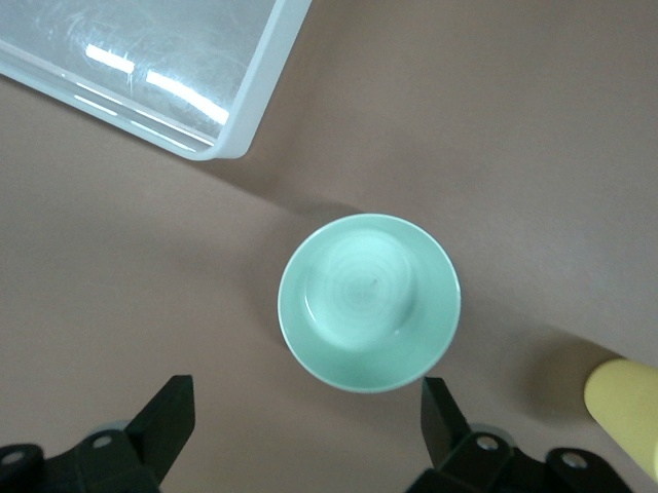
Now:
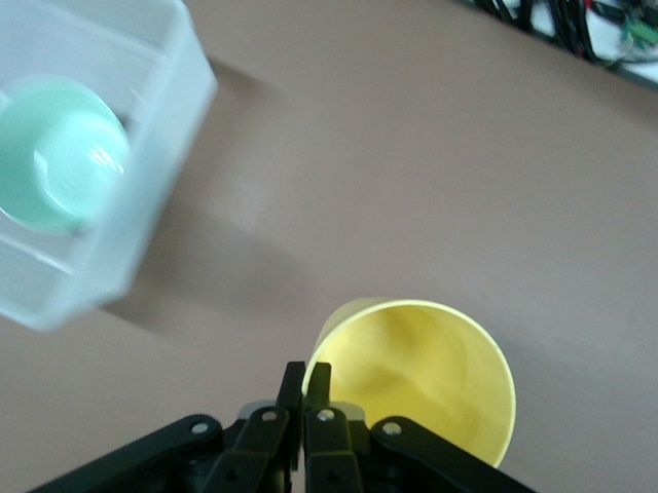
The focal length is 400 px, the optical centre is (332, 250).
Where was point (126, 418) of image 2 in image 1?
[255, 310]
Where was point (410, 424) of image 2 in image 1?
on the gripper
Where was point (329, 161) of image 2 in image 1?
out of view
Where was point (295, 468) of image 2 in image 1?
on the gripper
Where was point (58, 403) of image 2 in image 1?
[171, 292]
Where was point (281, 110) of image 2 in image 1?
out of view
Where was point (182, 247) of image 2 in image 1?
[325, 99]
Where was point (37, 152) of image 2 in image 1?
out of view
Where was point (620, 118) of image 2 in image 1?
out of view
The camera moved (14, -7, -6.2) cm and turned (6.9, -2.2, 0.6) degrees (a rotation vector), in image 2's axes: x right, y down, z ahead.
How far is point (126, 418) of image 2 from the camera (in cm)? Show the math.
In image 1: (255, 310)
Lens distortion: small
Without the rotation = (255, 310) rotated by (-6.9, 2.2, -0.6) degrees = (270, 361)
Parallax in x = 270 - 126 = 144 px
Pixels from centre = 270 - 332 = -62 px
Depth = (focal length × move right - pixels from centre × move ahead) / parallax = (400 × 14 - (-62) × (-6.2)) / 144 = (5600 - 384.4) / 144 = 5215.6 / 144 = 36.2 cm
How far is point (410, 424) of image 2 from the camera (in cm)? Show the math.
In image 1: it moves with the camera, so can't triangulate
Depth by eye ≈ 11.1 cm
